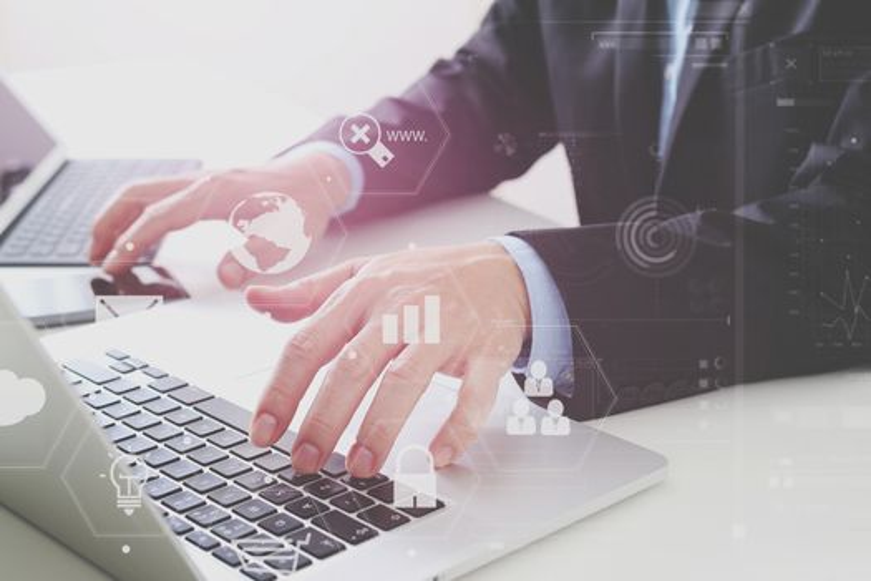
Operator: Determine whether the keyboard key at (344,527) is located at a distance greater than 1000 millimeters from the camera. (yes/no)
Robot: no
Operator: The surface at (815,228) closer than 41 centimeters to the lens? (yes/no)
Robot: no
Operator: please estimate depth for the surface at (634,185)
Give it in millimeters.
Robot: About 759 millimeters.
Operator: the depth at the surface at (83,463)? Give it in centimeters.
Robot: Maybe 50.3 centimeters.
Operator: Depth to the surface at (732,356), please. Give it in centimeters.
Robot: It's roughly 65.3 centimeters from the lens.
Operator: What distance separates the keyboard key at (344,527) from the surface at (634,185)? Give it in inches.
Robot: About 11.5 inches.
